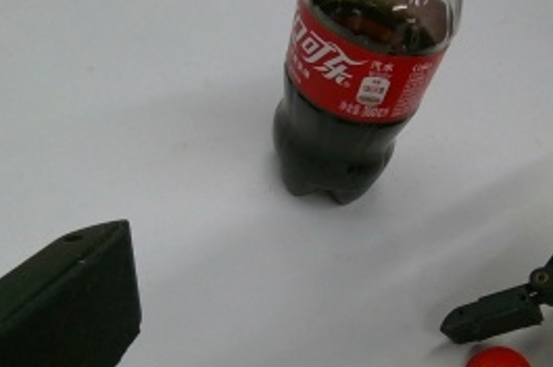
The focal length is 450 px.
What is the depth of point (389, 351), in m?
0.20
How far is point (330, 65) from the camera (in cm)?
16.6
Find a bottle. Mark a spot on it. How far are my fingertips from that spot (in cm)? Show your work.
Where the fingertips would meet: at (366, 239), depth ≈ 11.2 cm
Bottle: at (372, 28), depth ≈ 15.5 cm
Ahead = object depth - fingertip depth = 15.5 - 11.2 = 4.3 cm
Right of the fingertips ≈ 0.6 cm
Down from the fingertips ≈ -7.2 cm
Straight-line distance = sqrt(ahead^2 + right^2 + down^2) = sqrt(4.3^2 + 0.6^2 + (-7.2)^2) = 8.4 cm
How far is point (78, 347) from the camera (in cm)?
7.3
